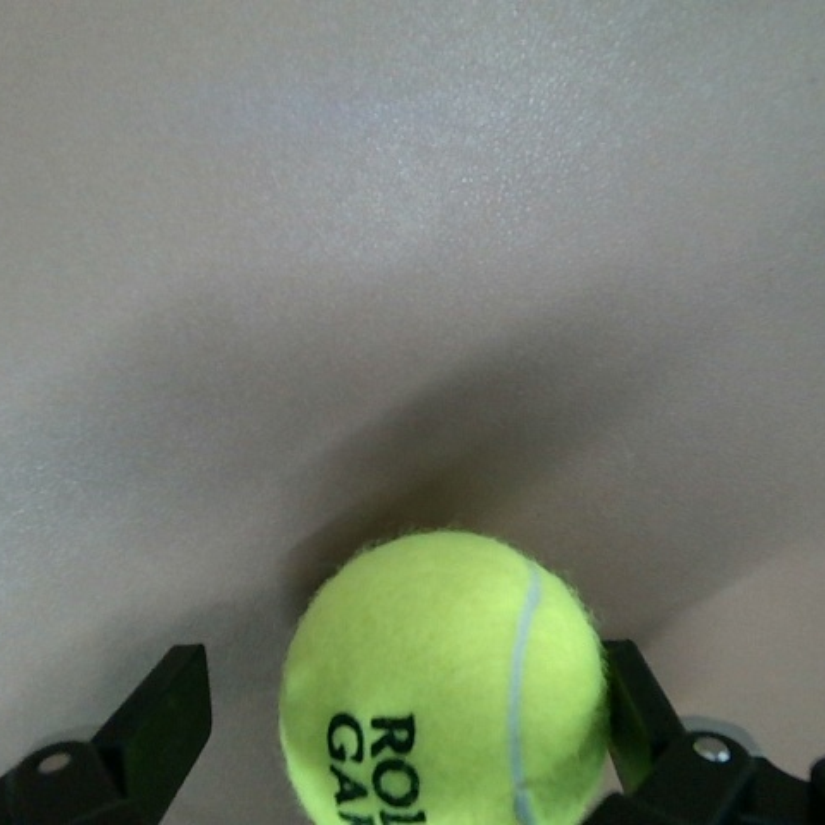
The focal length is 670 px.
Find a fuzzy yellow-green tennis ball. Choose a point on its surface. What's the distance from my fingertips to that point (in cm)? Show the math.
Where the fingertips would meet: at (405, 657), depth ≈ 16.4 cm
Fuzzy yellow-green tennis ball: at (442, 686), depth ≈ 11.6 cm
Ahead = object depth - fingertip depth = 11.6 - 16.4 = -4.8 cm
Right of the fingertips ≈ 1.0 cm
Down from the fingertips ≈ -1.2 cm
Straight-line distance = sqrt(ahead^2 + right^2 + down^2) = sqrt((-4.8)^2 + 1.0^2 + (-1.2)^2) = 5.0 cm
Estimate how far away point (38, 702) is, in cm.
17.0
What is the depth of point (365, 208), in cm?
15.2
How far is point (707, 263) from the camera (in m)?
0.157
